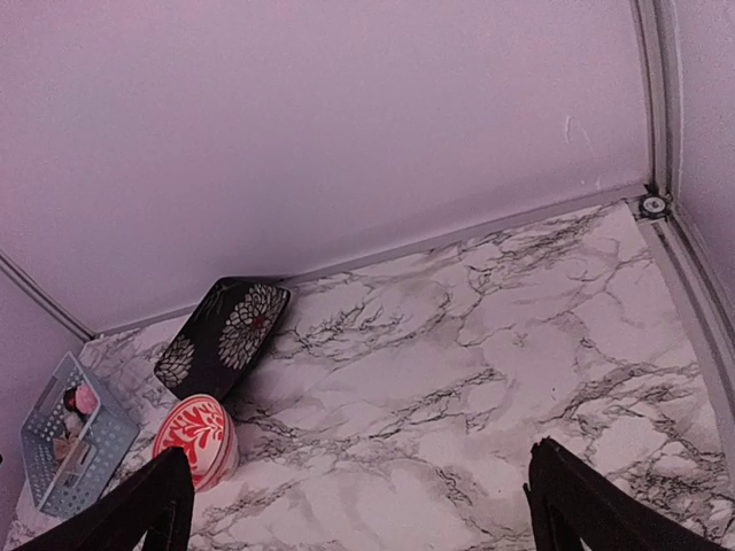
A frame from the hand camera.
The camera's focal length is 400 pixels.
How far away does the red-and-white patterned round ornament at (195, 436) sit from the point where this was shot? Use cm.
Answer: 39.6
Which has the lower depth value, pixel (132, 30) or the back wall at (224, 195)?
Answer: pixel (132, 30)
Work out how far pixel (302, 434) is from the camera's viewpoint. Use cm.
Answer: 37.1
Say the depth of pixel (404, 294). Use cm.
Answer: 43.9
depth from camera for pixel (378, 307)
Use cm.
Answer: 44.4
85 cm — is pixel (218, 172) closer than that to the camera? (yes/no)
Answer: Yes
